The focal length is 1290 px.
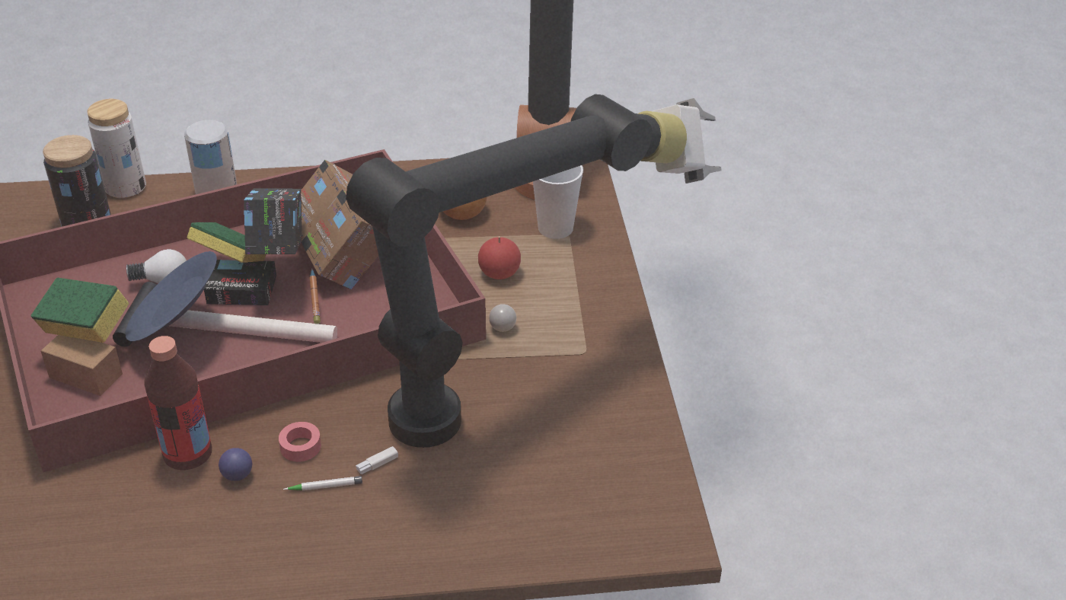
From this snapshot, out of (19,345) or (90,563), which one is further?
(19,345)

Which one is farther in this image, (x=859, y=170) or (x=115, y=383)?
(x=859, y=170)

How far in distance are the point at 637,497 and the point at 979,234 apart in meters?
2.182

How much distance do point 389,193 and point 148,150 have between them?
2526mm

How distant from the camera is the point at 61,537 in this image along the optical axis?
1.522 m

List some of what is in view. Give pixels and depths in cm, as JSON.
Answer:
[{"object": "sponge", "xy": [80, 309], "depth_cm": 168.1}, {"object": "box", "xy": [335, 228], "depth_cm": 183.9}]

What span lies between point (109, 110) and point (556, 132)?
79.8 cm

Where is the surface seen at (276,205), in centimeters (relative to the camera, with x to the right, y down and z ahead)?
(-34.9, -12.9, 175.1)

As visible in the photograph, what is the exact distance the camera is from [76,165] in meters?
1.888

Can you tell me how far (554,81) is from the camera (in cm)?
195.3

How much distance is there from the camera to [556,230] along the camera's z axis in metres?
1.961

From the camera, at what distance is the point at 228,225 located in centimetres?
197.5

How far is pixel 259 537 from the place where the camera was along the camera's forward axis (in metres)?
1.524

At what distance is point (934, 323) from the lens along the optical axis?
3.157 metres

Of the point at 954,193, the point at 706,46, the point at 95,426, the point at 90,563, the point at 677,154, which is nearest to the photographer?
the point at 90,563

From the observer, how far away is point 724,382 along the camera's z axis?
2988mm

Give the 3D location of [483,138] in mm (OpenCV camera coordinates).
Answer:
(-144, -472, 3765)

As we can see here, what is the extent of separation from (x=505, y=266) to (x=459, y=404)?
28.4 centimetres
